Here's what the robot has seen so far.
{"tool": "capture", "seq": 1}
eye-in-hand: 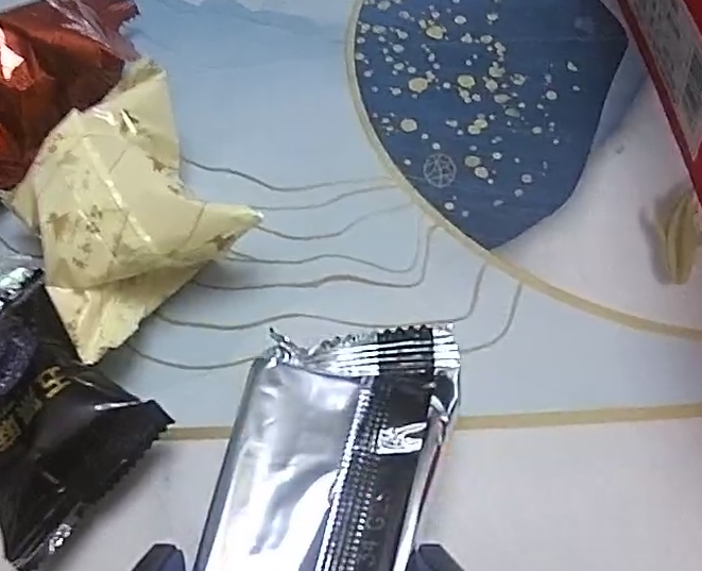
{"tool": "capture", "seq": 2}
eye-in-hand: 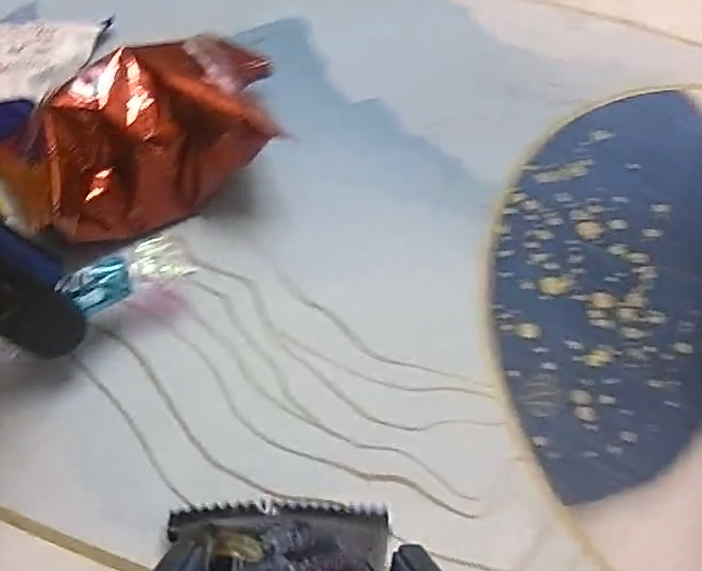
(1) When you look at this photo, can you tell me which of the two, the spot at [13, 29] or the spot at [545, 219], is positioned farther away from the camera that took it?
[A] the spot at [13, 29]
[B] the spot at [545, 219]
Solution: [A] the spot at [13, 29]
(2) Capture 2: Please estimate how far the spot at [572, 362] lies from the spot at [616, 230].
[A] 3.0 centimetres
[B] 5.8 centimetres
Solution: [B] 5.8 centimetres
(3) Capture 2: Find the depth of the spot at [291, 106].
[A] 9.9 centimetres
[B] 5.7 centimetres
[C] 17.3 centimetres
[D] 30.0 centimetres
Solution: [D] 30.0 centimetres
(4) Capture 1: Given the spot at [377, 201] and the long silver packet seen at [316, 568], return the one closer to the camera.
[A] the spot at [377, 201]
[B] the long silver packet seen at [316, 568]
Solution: [B] the long silver packet seen at [316, 568]
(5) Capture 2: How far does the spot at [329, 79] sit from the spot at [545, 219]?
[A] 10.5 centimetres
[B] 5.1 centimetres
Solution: [A] 10.5 centimetres
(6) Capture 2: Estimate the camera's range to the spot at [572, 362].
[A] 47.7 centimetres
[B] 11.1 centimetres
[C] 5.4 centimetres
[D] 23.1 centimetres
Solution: [D] 23.1 centimetres
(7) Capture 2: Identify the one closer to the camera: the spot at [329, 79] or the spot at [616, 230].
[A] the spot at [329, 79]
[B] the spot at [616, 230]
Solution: [B] the spot at [616, 230]
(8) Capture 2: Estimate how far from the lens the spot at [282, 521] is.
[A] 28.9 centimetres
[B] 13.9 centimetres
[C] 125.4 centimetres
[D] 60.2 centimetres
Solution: [B] 13.9 centimetres
